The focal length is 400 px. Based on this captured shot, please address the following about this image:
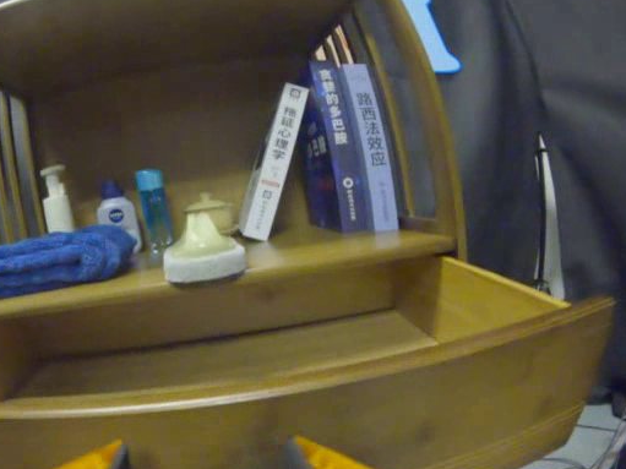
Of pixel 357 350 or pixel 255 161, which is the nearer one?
pixel 357 350

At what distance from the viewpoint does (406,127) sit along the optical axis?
0.500 m

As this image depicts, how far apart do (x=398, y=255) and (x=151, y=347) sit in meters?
0.321

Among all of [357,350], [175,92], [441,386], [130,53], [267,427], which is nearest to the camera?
[267,427]

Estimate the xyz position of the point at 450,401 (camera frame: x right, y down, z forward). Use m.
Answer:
(0.075, 0.091, 0.180)

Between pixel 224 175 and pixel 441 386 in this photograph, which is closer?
pixel 441 386

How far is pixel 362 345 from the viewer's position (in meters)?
0.420

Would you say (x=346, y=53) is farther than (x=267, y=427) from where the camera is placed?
Yes

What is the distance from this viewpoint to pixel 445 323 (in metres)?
0.398

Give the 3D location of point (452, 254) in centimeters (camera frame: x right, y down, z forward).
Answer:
(14.6, 1.8, 40.1)

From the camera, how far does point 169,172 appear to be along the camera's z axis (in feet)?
2.155

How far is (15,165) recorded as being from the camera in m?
0.494

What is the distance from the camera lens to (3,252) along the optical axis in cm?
33.8

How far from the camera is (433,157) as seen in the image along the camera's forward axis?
41.0 centimetres

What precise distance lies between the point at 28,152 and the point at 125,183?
0.190 meters

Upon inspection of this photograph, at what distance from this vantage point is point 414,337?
16.89 inches

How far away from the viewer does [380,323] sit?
47.8 centimetres

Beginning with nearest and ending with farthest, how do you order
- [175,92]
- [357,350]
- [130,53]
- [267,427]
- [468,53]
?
1. [267,427]
2. [357,350]
3. [130,53]
4. [175,92]
5. [468,53]

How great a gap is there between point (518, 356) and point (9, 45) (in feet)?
2.144

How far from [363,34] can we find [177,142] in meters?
0.378

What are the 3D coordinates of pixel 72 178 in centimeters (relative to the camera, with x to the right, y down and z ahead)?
(-41.0, -13.0, 61.1)

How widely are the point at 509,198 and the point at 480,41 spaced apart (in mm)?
469

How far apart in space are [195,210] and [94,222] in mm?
214
